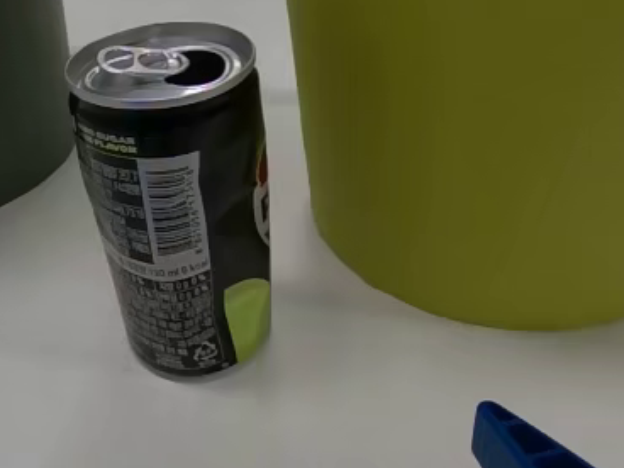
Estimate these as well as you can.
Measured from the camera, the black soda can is 163mm away.
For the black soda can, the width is 51mm.
